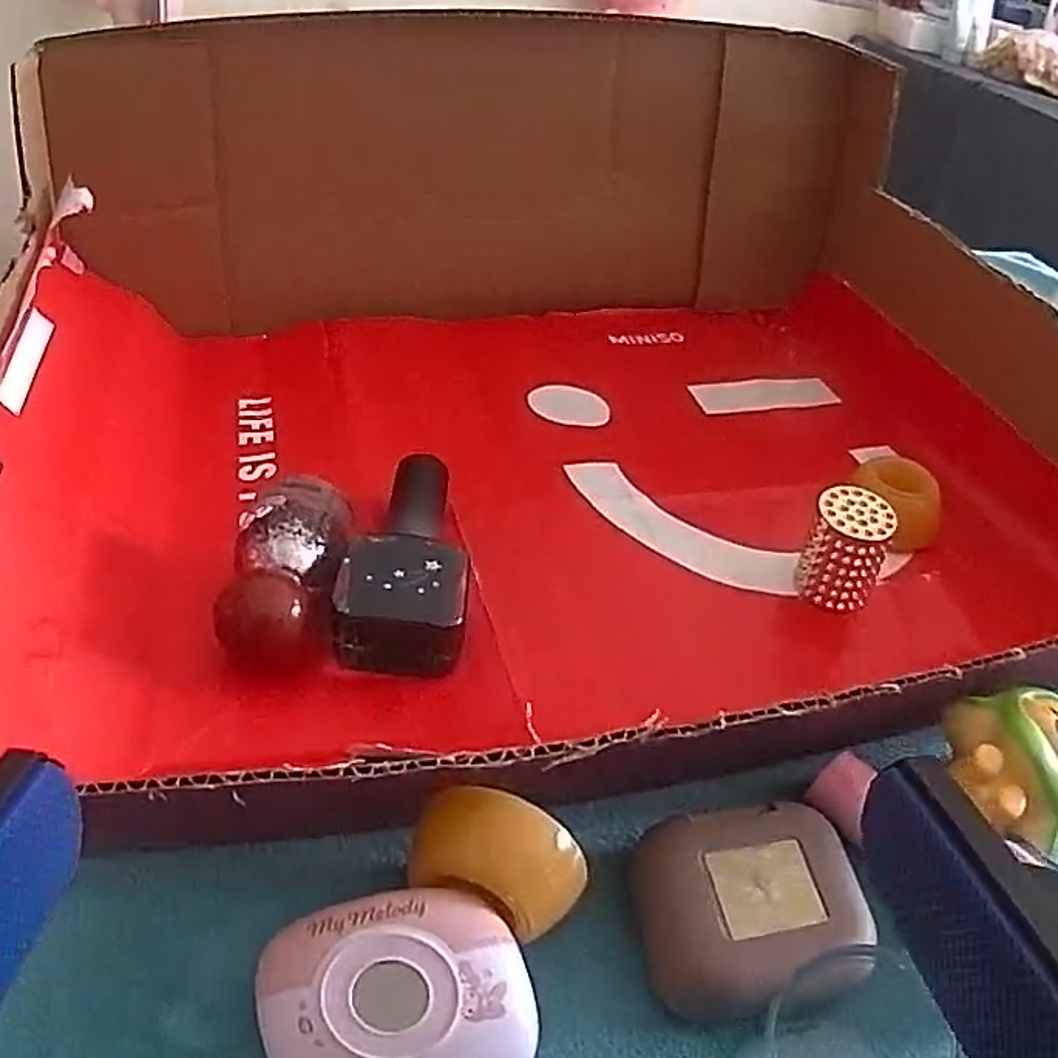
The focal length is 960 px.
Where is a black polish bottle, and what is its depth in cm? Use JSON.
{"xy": [399, 587], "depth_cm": 24.4}
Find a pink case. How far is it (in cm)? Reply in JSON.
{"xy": [399, 1013], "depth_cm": 15.2}
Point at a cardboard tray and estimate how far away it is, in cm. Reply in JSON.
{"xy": [297, 170], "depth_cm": 36.9}
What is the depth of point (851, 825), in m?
0.198
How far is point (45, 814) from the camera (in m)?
0.098
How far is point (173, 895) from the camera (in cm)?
19.1
